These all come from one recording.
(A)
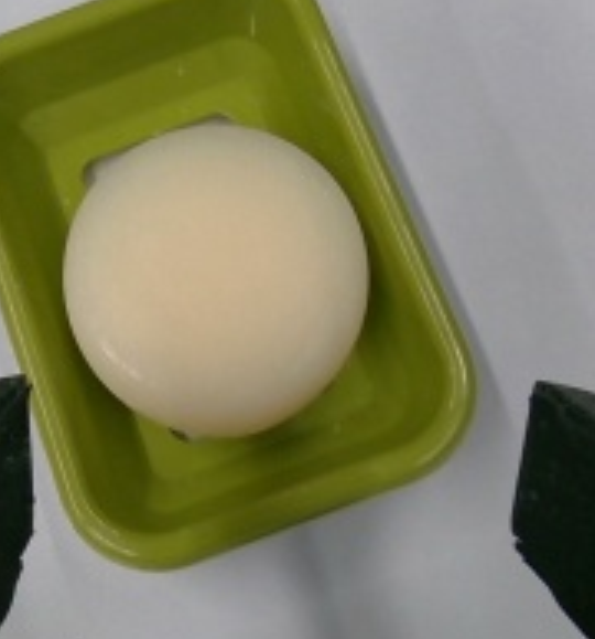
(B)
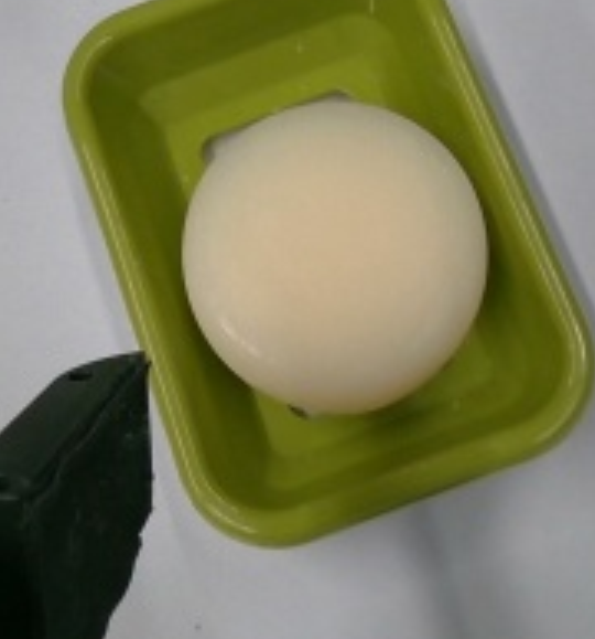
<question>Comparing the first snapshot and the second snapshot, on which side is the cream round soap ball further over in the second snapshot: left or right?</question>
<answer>right</answer>
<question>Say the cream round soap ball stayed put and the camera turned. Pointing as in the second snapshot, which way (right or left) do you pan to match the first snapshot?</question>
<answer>right</answer>
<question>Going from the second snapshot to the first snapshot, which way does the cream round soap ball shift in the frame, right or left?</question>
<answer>left</answer>
